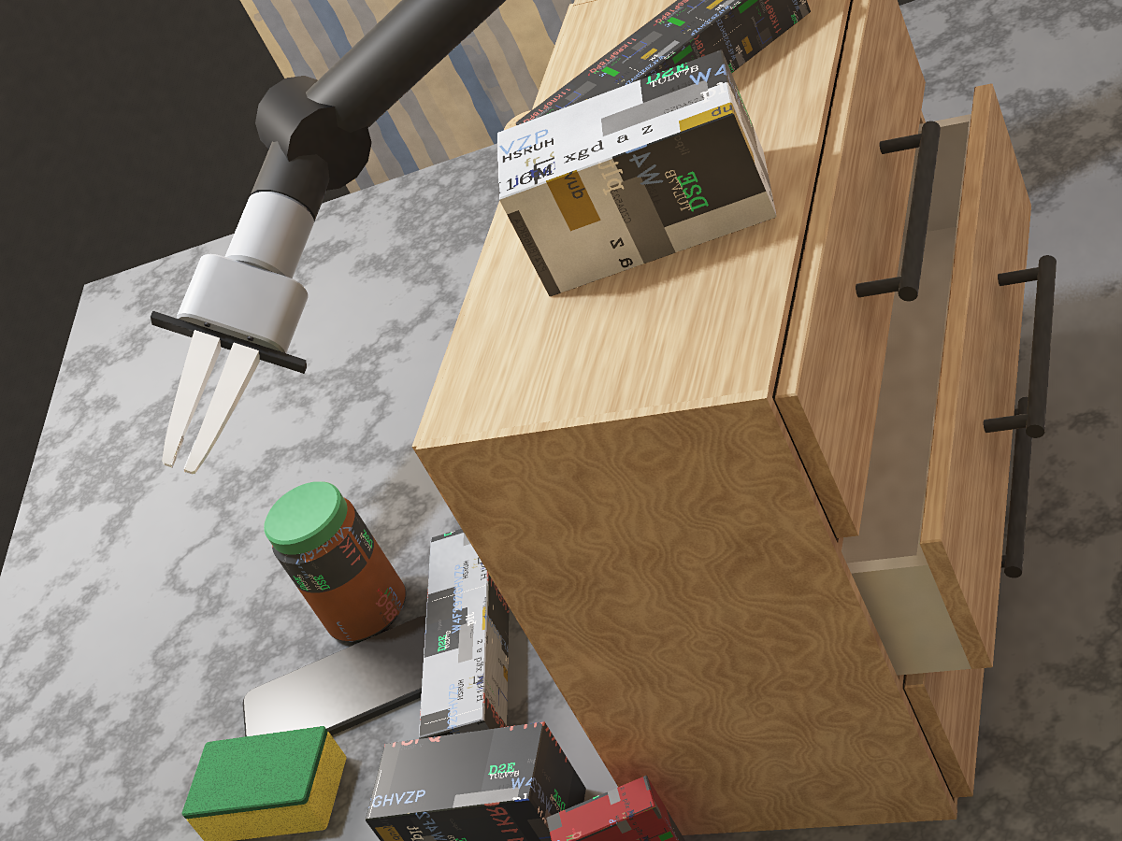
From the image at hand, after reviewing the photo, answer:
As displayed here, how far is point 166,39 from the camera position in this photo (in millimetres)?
4614

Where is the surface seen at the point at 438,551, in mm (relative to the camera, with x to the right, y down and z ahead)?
(-90, 97, 1573)

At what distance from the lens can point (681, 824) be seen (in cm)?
133.6

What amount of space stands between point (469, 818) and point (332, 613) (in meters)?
0.280

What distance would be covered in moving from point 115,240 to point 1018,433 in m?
2.917

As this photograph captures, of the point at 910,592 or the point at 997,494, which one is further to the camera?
the point at 997,494

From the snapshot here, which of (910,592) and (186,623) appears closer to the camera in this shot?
(910,592)

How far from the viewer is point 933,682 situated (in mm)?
1223

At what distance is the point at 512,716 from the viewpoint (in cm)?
147.8

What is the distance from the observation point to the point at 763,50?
129.0 centimetres

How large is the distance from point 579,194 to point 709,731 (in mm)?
336

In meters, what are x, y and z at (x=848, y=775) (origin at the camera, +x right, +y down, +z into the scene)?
(0.171, 0.211, 1.263)

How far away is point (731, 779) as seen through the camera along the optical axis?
1.290 metres

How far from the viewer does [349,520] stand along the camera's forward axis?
1547 mm

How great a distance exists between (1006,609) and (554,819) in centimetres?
32.8

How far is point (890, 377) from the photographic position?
1.386 m

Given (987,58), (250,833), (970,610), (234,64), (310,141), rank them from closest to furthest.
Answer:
(970,610) → (250,833) → (310,141) → (987,58) → (234,64)
